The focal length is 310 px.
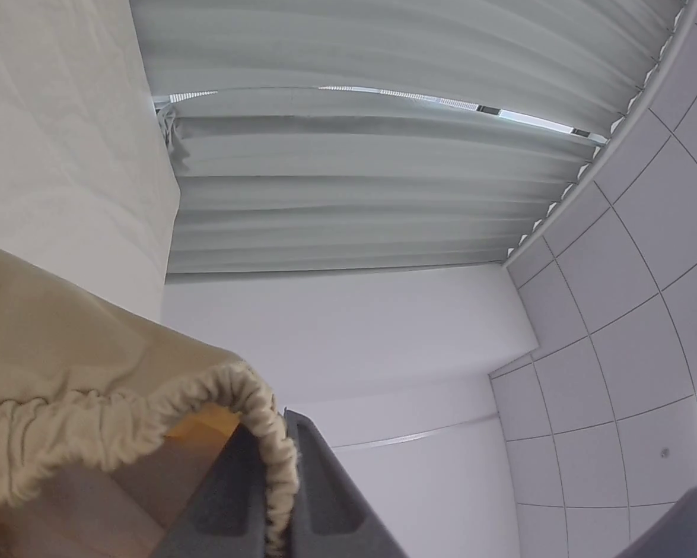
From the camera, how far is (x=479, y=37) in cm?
101.8

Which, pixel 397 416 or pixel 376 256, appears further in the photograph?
pixel 397 416

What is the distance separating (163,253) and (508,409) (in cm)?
314.8

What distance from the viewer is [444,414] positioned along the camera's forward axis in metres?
2.72

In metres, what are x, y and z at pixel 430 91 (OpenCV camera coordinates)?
(0.390, -0.789, 1.207)

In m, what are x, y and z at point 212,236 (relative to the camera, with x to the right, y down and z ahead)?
(-0.792, -0.248, 1.679)

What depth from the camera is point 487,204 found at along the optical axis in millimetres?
1974

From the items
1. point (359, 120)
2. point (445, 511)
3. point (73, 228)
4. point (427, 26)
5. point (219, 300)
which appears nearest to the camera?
point (73, 228)

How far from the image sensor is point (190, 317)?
6.353ft

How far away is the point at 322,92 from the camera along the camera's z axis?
1111 millimetres

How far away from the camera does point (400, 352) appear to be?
2248mm

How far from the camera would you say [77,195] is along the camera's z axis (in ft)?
1.53

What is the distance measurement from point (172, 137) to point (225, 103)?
28.7 cm

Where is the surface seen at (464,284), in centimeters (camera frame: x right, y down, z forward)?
(96.9, 4.9, 259.6)

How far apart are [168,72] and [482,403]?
11.216ft

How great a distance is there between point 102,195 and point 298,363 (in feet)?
5.55

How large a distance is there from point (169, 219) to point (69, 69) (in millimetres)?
888

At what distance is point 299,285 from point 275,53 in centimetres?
156.2

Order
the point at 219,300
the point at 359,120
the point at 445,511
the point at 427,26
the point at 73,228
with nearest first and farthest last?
the point at 73,228, the point at 427,26, the point at 359,120, the point at 219,300, the point at 445,511

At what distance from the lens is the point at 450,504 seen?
2443mm

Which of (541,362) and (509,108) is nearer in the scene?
(509,108)

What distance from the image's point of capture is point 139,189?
2.725ft

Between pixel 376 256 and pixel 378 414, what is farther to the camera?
pixel 378 414
